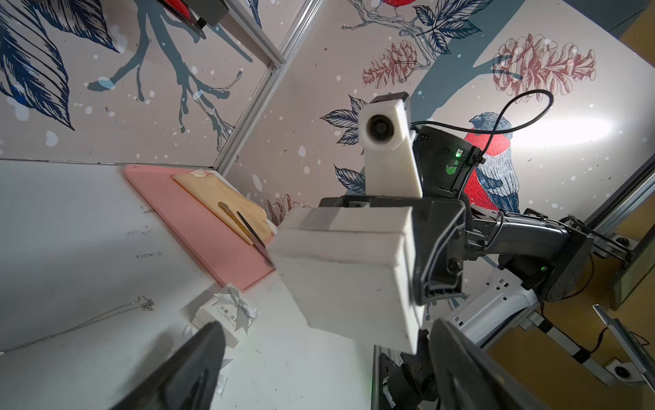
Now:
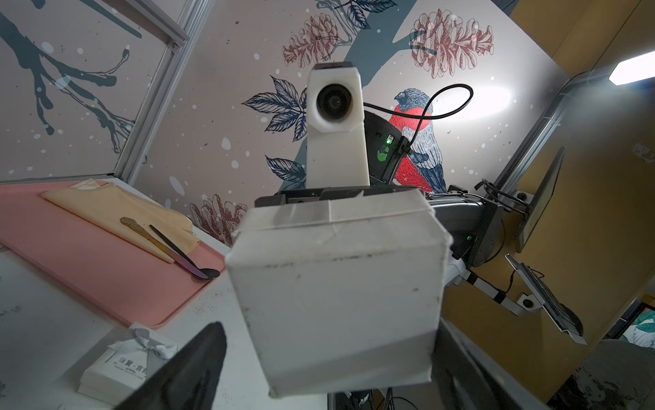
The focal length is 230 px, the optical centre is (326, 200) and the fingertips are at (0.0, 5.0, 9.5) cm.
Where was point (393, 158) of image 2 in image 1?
[464, 168]
